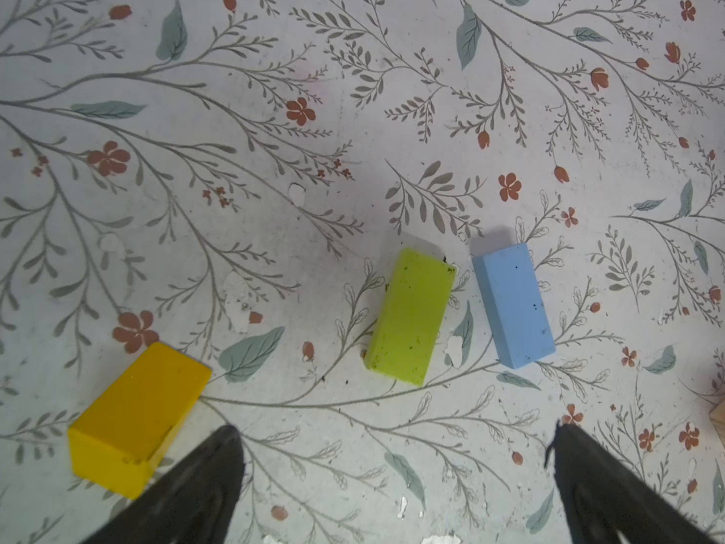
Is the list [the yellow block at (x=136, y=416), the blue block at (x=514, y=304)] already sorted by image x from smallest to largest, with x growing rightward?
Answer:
Yes.
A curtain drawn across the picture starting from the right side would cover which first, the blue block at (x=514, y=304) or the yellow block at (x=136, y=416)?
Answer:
The blue block.
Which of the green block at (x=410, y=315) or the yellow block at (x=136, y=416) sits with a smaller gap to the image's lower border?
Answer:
The yellow block.
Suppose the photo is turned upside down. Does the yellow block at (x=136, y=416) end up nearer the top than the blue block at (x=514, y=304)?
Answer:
Yes.
